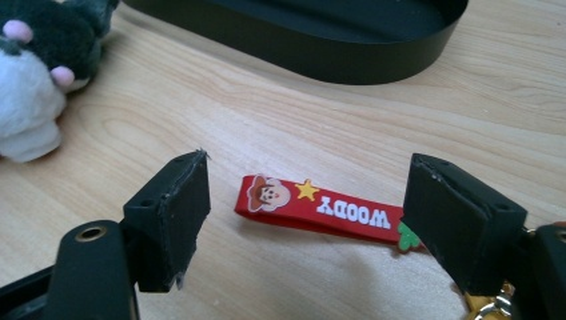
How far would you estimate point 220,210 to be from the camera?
134 mm

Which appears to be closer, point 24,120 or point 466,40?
point 24,120

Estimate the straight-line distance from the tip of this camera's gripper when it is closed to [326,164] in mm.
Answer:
39

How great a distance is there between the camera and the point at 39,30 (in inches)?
5.79

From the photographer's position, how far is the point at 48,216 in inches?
5.17

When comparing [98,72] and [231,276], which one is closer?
[231,276]

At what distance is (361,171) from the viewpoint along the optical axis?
0.146m

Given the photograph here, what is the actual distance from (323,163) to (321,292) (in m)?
0.062

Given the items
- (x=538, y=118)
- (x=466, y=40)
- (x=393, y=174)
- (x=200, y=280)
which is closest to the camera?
(x=200, y=280)

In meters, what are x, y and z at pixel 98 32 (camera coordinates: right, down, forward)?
(-0.114, -0.079, 0.179)

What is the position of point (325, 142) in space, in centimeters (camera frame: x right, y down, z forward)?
(2.3, -1.0, 15.7)

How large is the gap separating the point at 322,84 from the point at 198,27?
0.326ft

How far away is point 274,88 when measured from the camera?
0.592ft

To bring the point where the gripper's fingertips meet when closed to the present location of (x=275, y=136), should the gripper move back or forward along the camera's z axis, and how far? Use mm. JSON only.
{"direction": "forward", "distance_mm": 46}

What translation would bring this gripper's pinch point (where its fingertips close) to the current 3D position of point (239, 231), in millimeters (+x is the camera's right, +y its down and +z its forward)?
(-28, 25, 16)

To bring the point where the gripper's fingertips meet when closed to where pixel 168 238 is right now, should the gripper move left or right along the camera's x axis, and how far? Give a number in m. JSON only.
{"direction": "left", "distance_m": 0.035}

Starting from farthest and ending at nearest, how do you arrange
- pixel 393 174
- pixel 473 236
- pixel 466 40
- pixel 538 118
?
pixel 466 40, pixel 538 118, pixel 393 174, pixel 473 236

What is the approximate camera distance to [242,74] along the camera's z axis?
0.188 m

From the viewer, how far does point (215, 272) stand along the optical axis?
118 mm

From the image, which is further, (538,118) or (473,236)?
(538,118)

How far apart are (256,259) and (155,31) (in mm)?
186

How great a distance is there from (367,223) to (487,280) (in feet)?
0.185

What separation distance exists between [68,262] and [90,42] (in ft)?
0.537

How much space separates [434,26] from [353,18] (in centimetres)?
6.1

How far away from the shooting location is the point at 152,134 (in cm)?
15.9

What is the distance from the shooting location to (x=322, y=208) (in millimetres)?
122

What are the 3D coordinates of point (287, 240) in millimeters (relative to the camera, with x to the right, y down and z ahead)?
(2, 35, 126)
